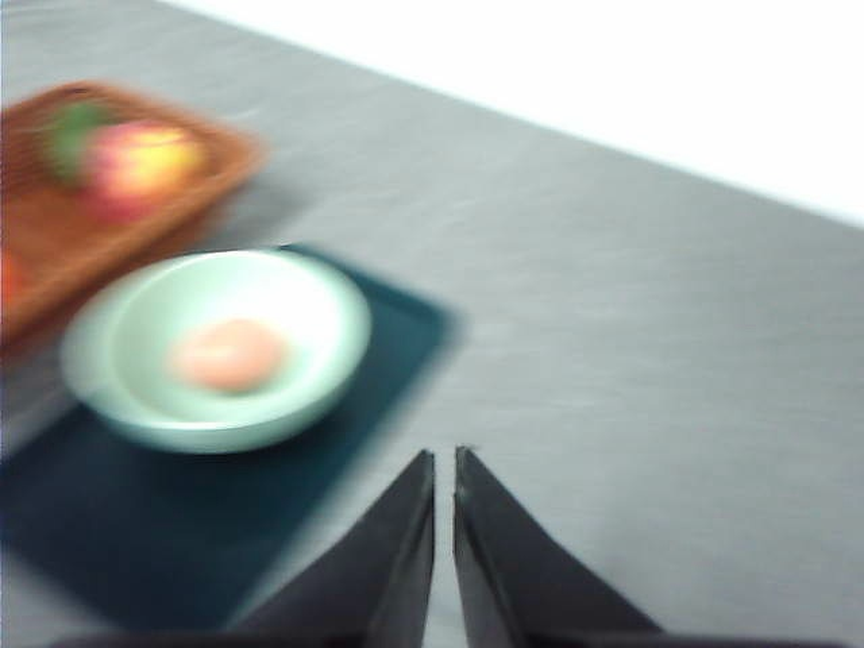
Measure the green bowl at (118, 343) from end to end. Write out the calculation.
Physical span ≈ 18.6 cm
Endpoints: (61, 352), (363, 352)
Apparent span = 363 - 61 = 302 px
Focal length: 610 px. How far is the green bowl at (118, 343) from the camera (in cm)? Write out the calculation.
Depth = focal length · physical span / apparent span = 610 · 18.6 / 302 = 37.6 cm
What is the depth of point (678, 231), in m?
0.572
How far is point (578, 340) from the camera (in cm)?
44.8
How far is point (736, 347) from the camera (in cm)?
46.6
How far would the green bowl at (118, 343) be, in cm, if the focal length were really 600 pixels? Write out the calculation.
Depth = focal length · physical span / apparent span = 600 · 18.6 / 302 = 37.0 cm
